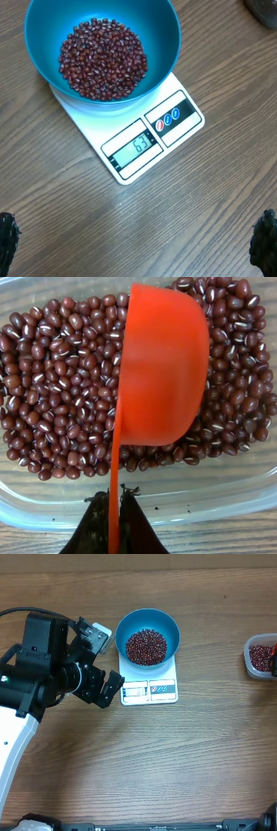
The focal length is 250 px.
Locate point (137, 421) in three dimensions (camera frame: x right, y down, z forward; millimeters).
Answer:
(-1, 2, 95)

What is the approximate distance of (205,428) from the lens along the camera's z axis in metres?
0.128

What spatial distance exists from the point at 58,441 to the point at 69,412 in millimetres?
17

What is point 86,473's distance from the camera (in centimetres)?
13.0

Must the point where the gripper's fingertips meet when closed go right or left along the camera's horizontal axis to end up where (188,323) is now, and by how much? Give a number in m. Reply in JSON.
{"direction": "right", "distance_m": 0.026}

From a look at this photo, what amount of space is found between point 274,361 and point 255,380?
0.053 m

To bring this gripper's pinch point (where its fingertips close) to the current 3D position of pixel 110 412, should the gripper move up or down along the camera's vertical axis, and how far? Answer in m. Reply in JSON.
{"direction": "up", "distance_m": 0.036}

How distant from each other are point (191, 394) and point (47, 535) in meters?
0.158

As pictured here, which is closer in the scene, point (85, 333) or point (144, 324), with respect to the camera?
point (144, 324)

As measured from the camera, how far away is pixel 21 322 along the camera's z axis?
4.68 inches

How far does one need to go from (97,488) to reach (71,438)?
2.39 inches

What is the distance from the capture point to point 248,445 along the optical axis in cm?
12.7

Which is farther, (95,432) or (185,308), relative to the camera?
(95,432)

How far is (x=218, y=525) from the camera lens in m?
0.180

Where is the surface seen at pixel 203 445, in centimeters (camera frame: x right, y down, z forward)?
(3.2, 1.5, 12.8)

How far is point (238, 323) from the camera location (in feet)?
0.393

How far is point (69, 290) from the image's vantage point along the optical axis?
15.7 centimetres

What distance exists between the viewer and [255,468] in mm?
173

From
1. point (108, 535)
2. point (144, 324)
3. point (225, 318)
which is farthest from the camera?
point (225, 318)

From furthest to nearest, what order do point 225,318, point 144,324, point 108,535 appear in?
point 225,318
point 144,324
point 108,535

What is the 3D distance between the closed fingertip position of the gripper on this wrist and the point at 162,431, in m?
0.033

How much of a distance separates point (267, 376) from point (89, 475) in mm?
100

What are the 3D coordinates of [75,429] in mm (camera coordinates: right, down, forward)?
(-33, 7, 128)

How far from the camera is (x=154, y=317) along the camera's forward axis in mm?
91

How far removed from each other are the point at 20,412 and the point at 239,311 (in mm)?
117

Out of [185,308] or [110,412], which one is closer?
[185,308]

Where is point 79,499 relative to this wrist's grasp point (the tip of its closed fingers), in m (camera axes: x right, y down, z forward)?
(-0.035, 0.027, 0.083)
